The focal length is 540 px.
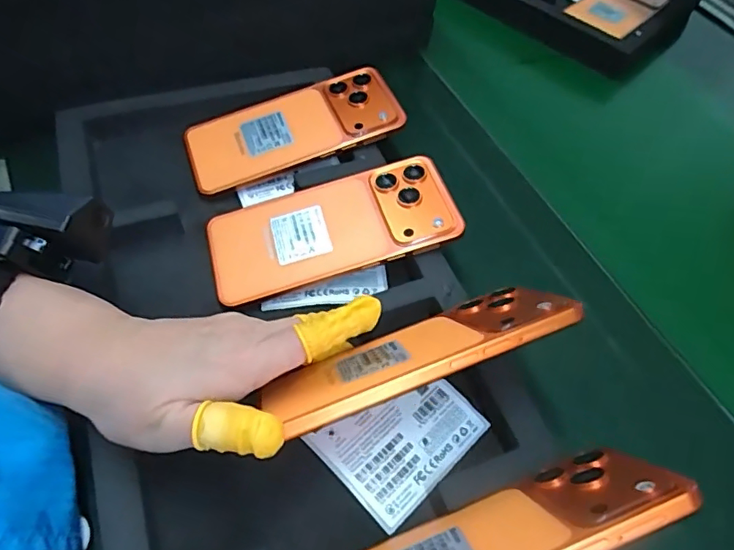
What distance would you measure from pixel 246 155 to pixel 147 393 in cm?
22.7

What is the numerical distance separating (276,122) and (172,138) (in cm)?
8.5

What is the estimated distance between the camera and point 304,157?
1.315ft

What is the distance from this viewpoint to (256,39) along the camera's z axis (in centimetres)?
43.8

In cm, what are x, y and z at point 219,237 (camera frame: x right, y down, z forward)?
(-10.1, -2.6, 36.5)

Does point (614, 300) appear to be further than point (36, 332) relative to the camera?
Yes

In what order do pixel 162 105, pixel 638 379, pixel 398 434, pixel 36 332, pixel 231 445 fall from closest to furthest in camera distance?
pixel 231 445
pixel 36 332
pixel 398 434
pixel 638 379
pixel 162 105

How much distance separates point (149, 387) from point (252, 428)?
50mm

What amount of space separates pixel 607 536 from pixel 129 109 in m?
0.42

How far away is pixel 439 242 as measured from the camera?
0.35 m

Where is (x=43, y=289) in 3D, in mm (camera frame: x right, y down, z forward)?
(-160, 7, 265)

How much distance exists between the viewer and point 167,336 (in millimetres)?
257

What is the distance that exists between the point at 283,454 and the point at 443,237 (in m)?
0.16

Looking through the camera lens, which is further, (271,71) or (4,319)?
(271,71)

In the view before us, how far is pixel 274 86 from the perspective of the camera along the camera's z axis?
0.45 meters

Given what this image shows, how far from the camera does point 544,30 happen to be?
608 mm

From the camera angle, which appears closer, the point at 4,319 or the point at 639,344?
the point at 4,319

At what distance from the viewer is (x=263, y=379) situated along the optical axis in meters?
0.25

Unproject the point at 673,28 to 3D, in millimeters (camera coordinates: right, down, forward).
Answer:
(354, -285, 620)

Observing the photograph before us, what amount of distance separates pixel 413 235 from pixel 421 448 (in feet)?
0.43

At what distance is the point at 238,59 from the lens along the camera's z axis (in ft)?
1.44

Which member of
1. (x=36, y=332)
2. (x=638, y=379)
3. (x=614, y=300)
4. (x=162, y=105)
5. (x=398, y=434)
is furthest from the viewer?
(x=162, y=105)

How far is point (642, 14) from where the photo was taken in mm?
648
